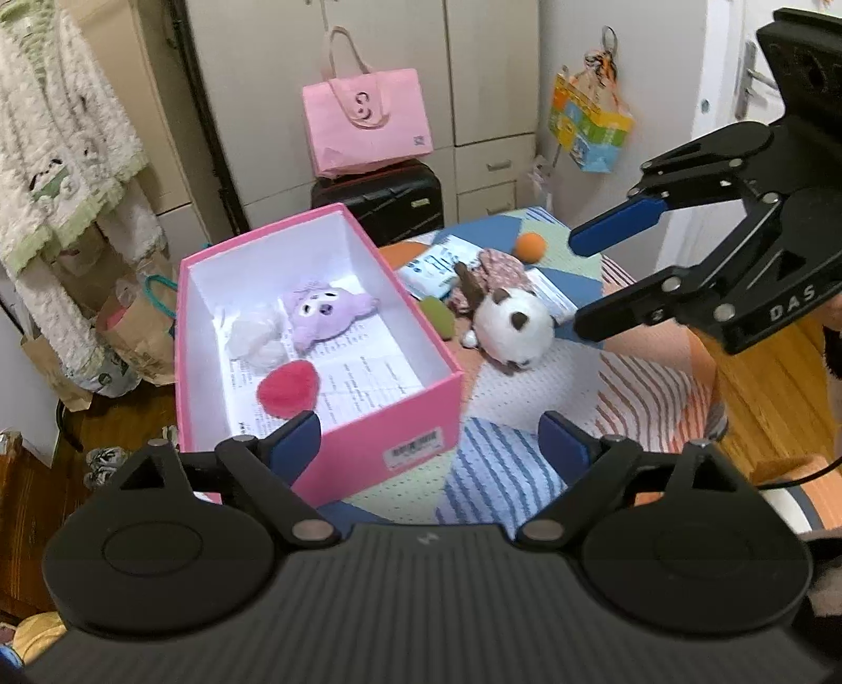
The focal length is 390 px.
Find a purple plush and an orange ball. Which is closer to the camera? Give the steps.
Purple plush: at (323, 315), depth ≈ 41.1 cm
Orange ball: at (529, 247), depth ≈ 49.0 cm
Depths: 41.1 < 49.0
Answer: purple plush
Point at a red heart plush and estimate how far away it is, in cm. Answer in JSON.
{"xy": [288, 389], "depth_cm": 34.7}
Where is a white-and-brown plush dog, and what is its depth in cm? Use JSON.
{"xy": [513, 327], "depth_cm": 35.3}
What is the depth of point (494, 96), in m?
1.12
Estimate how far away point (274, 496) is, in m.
0.07
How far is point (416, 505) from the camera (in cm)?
29.6
